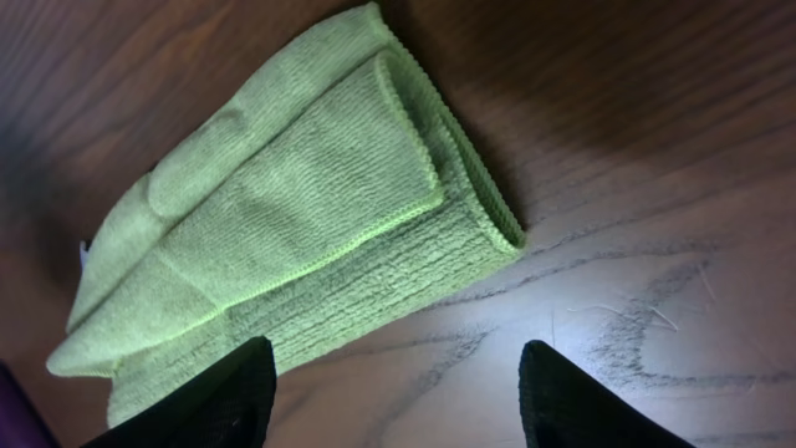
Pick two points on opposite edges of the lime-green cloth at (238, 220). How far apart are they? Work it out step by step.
Real span ≈ 11.9 cm
Endpoints: (189, 137), (318, 355)
Apparent span = √((318 − 189)² + (355 − 137)²) = 253 px
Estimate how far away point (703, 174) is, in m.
0.126
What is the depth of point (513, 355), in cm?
17.1
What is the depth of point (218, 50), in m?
0.187
